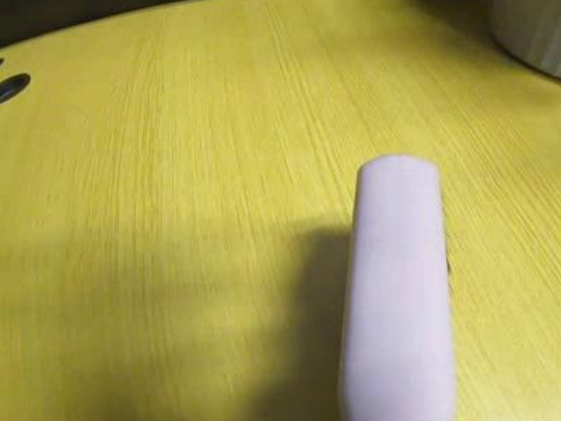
Which one is deeper in the image, the surface at (421,17) or the surface at (213,210)?
The surface at (421,17)
The surface at (460,287) or the surface at (417,248), which one's closer?
The surface at (417,248)
What's the camera depth reading for the surface at (330,344)? Measure in centimetres.
Roughly 19.9 centimeters
Which sits further from the lens, the surface at (349,192) or the surface at (314,48)?
The surface at (314,48)
What's the 3D distance the surface at (330,344) to the surface at (349,192)? Measure in centimetres.
Roughly 10.6 centimeters
Give an estimate of the distance between the surface at (421,17) and the surface at (314,48). Measure in centimetres.
Roughly 12.8 centimeters
